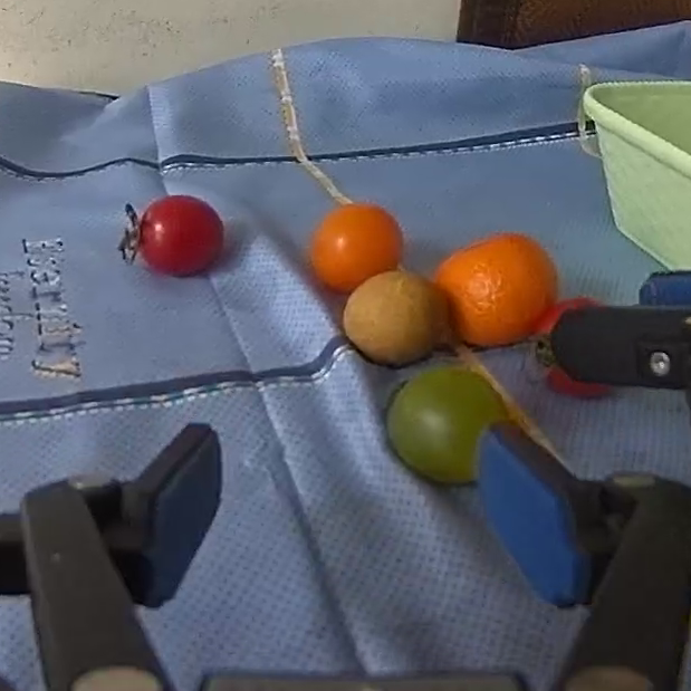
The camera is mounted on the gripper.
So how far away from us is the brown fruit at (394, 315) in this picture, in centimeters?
It's about 22.7 centimeters away.
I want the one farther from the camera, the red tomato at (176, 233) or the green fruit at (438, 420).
I think the red tomato.
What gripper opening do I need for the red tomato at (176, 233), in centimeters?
3.1 centimeters wide.
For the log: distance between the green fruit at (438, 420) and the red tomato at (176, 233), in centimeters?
11.7 centimeters
